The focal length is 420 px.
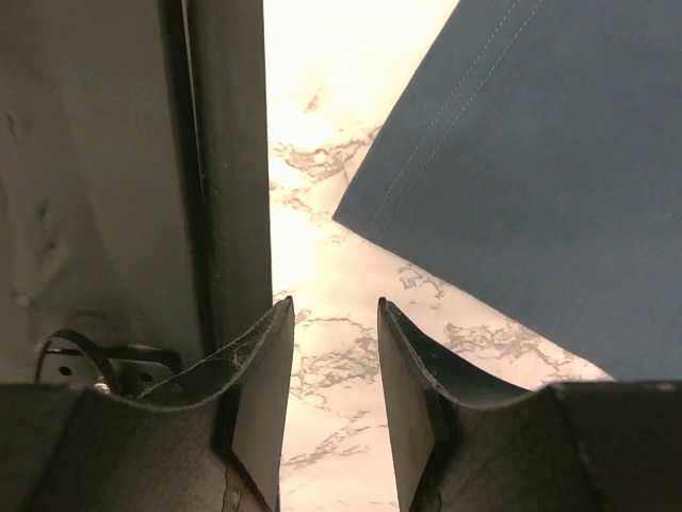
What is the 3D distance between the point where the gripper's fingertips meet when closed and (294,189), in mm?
52

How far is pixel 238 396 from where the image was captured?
7.3 centimetres

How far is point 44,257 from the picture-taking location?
18.2cm

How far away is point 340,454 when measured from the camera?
236mm

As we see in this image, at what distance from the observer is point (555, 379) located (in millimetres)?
202

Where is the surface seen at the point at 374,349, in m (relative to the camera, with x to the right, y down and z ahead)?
(0.017, 0.044, 0.200)

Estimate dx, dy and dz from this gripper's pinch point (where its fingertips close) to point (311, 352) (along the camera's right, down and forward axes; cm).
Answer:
(-1.1, 2.6, 5.4)

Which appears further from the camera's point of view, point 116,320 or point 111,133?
point 116,320

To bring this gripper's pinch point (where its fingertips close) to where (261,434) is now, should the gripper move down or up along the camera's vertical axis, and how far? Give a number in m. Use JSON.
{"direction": "down", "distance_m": 0.019}

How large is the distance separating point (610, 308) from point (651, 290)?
1.8 cm

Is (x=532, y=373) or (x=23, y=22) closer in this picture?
(x=23, y=22)

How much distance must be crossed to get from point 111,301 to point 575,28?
0.214m

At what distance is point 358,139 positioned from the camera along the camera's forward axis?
0.155 metres

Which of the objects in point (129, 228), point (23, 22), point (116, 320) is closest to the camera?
point (23, 22)

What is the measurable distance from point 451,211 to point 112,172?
5.31 inches

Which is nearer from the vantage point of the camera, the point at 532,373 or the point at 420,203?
the point at 420,203

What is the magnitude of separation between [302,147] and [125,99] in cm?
6.6

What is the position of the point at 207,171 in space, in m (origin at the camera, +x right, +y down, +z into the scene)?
(-0.052, -0.034, 0.164)

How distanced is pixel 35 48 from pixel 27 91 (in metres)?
0.016

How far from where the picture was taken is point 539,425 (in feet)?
0.124

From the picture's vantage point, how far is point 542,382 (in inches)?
8.01

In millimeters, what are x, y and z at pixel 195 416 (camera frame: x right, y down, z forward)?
(-18, 20, 51)

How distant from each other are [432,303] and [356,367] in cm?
5.1

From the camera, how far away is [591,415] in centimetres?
3.2

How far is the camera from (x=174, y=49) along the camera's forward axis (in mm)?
143

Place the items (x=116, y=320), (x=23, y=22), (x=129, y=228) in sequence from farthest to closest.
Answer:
(x=116, y=320), (x=129, y=228), (x=23, y=22)

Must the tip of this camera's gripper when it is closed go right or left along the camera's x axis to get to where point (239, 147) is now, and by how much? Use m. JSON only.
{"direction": "left", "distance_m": 0.036}
